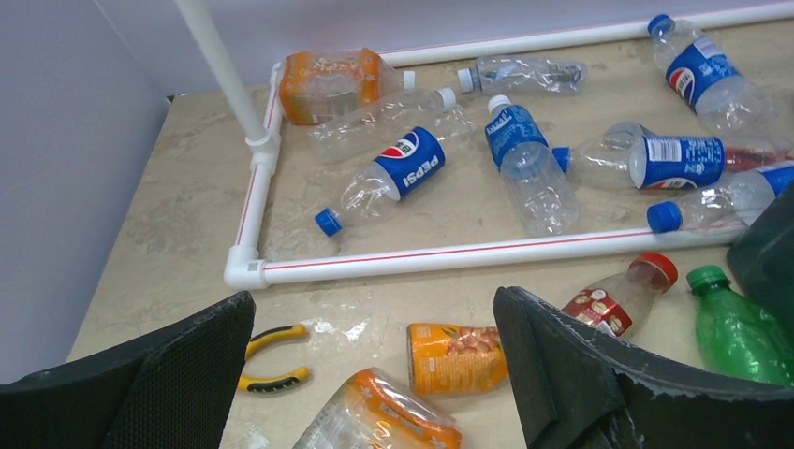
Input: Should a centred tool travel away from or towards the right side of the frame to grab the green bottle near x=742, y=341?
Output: towards
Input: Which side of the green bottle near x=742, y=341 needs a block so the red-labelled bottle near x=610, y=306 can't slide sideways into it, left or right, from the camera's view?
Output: left
